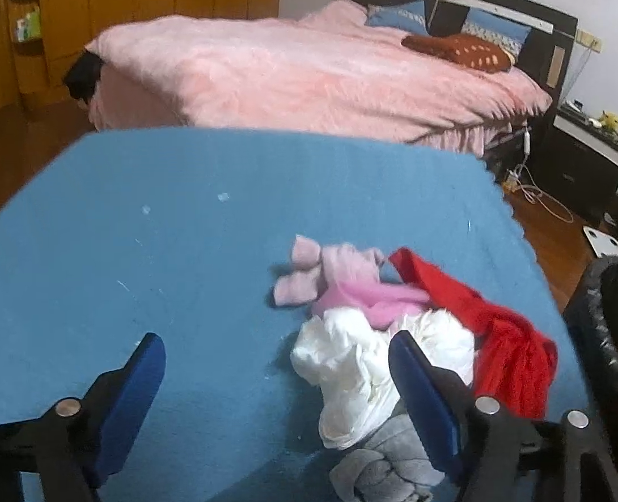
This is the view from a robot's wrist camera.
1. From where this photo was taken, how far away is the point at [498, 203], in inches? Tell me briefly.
15.1 inches from the camera.
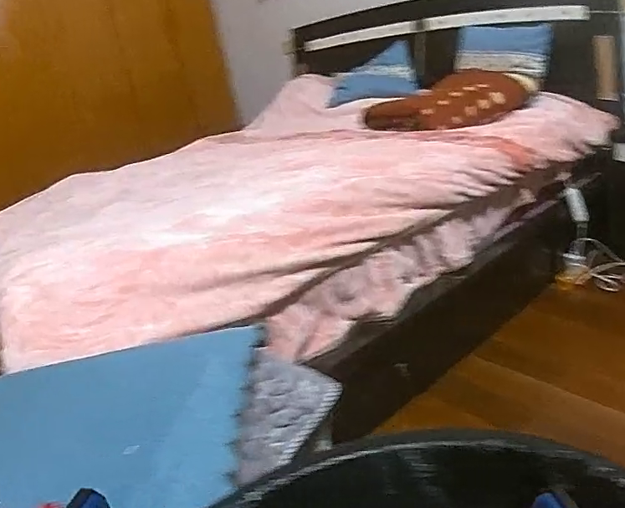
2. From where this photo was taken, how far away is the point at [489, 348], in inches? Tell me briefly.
50.2 inches from the camera.
